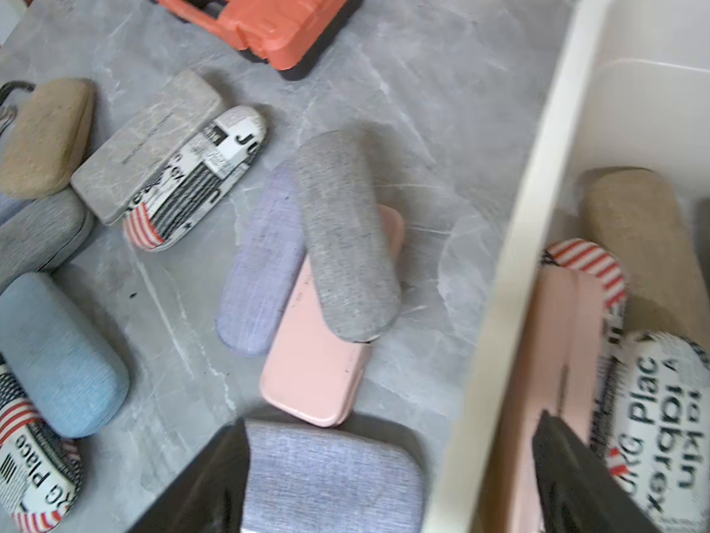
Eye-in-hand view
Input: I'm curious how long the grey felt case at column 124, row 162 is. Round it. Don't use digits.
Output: Sixteen centimetres.
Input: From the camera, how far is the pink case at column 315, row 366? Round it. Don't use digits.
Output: Thirty centimetres.
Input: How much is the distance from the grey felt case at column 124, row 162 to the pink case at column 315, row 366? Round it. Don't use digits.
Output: Twenty-seven centimetres.
